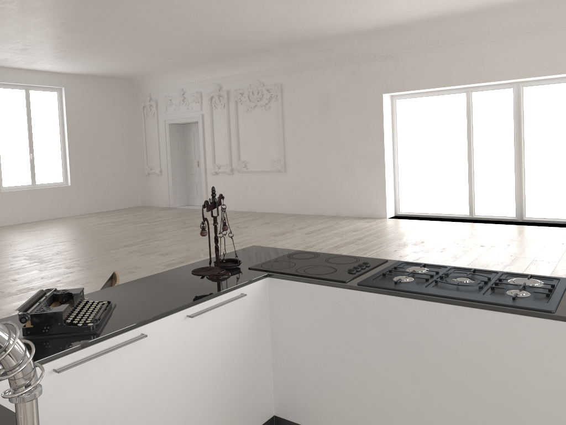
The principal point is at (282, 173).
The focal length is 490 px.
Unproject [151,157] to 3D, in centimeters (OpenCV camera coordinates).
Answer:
(-394, -46, 1459)

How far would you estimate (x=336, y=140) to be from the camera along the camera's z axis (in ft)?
35.6

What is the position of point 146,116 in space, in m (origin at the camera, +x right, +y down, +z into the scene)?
(-4.07, -1.69, 14.54)

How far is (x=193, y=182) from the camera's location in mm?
14435

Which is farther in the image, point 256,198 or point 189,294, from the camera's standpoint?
point 256,198

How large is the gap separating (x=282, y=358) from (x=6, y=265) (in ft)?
20.4

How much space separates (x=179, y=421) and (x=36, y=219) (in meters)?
11.8

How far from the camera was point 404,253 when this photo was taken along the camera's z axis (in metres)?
6.91

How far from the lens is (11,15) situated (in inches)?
300

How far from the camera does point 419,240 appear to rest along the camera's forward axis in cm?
780

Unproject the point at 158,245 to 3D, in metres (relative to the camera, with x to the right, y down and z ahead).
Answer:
(-2.13, 1.23, 8.36)

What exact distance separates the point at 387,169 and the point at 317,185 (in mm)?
1725

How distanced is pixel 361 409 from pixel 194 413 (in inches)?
31.1

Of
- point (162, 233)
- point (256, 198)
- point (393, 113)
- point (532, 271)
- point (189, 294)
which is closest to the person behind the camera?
point (189, 294)

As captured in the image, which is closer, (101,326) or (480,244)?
(101,326)

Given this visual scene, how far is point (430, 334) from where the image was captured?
83.4 inches

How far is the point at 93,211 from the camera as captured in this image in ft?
45.1

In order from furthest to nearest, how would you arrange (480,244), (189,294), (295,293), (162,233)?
(162,233) → (480,244) → (295,293) → (189,294)

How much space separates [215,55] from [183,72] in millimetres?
2030

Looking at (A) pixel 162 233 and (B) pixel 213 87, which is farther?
(B) pixel 213 87

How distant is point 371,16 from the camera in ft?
28.3

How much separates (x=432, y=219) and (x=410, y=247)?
283cm

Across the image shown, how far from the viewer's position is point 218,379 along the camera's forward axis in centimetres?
232
